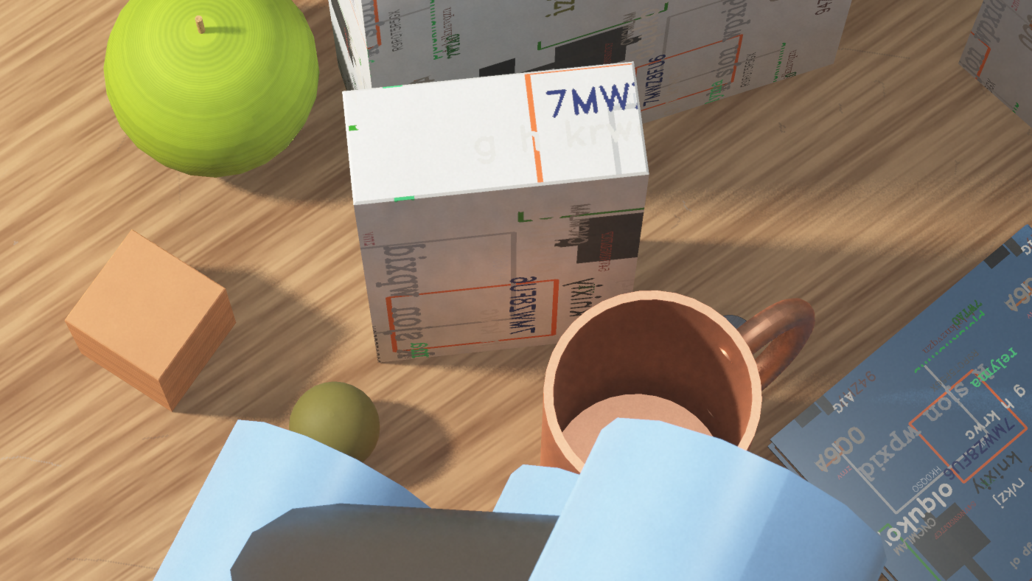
direct distance point [707, 492]–the box at [495, 205]: 24.4 cm
3D distance between the block at [151, 320] and the ball at [337, 419]: 7.3 cm
sensor-to-box at [495, 205] distance: 84.6 cm
